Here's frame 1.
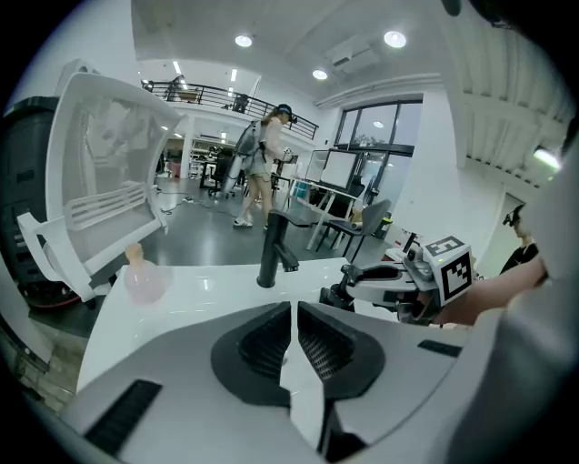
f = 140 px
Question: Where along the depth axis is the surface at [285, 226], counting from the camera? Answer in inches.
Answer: Around 10.7 inches.

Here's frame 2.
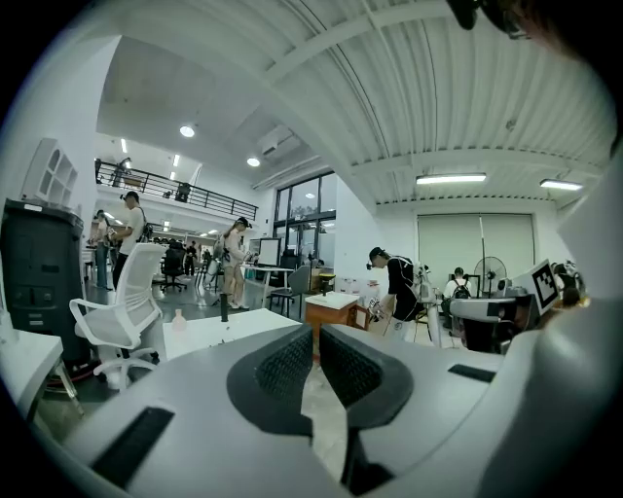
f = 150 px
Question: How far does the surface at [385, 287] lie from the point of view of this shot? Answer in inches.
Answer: 144.1 inches or so.

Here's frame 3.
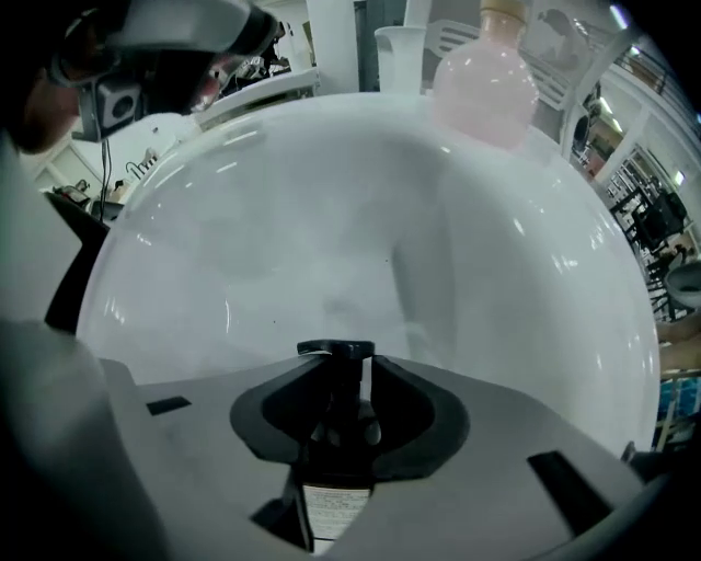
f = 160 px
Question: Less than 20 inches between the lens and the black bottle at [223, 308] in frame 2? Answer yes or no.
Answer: No.

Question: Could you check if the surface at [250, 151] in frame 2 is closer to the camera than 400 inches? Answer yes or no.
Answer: Yes.

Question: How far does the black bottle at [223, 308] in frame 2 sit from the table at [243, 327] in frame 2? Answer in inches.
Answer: That's roughly 6.5 inches.

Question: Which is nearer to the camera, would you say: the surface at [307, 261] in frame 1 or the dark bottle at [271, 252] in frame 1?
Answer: That would be the dark bottle at [271, 252] in frame 1.

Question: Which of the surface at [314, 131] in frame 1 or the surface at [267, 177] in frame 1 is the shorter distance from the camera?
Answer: I'd say the surface at [267, 177] in frame 1.

